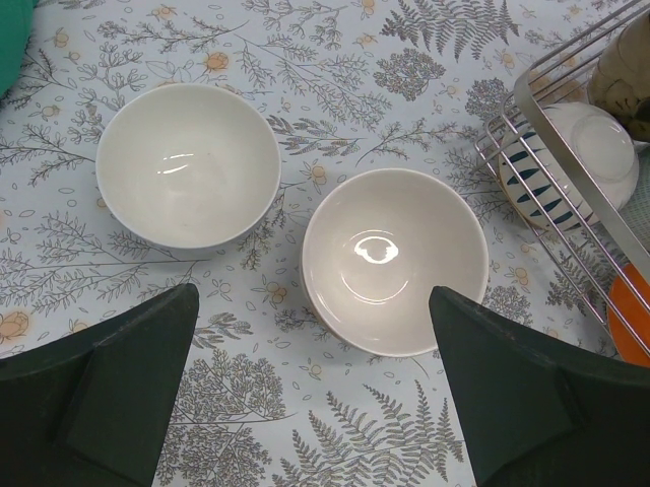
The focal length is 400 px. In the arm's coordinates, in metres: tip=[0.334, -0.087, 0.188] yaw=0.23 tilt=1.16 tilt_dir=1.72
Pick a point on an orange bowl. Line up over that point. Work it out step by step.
Orange bowl: pixel (622, 296)
Where the gripper would land: (273, 328)
Offset right in the picture ≈ 0.282 m
Offset up in the picture ≈ 0.028 m
Picture right, in the arm's axes = (cos(yaw), sin(yaw)) = (cos(0.23), sin(0.23)) = (0.974, 0.228)
Picture up, in the arm's axes = (-sin(yaw), cos(yaw)) = (-0.228, 0.974)
Move = offset right * picture right + offset up * picture up = 0.282 * (0.974, 0.228) + 0.028 * (-0.228, 0.974) = (0.268, 0.092) m
New position = tip + move = (0.334, -0.087) + (0.268, 0.092) = (0.602, 0.005) m
Length of the move = sqrt(0.268^2 + 0.092^2) = 0.283 m
Lined up before moving (within 0.02 m)? 0.283 >= 0.02, so no
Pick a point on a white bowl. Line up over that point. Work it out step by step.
White bowl: pixel (188, 154)
Where the gripper would land: (273, 328)
Offset right in the picture ≈ -0.072 m
Offset up in the picture ≈ 0.128 m
Picture right, in the arm's axes = (cos(yaw), sin(yaw)) = (cos(0.23), sin(0.23)) = (0.974, 0.228)
Picture up, in the arm's axes = (-sin(yaw), cos(yaw)) = (-0.228, 0.974)
Move = offset right * picture right + offset up * picture up = -0.072 * (0.974, 0.228) + 0.128 * (-0.228, 0.974) = (-0.099, 0.108) m
New position = tip + move = (0.334, -0.087) + (-0.099, 0.108) = (0.235, 0.021) m
Length of the move = sqrt((-0.099)^2 + 0.108^2) = 0.147 m
Lined up before moving (within 0.02 m)? 0.147 >= 0.02, so no
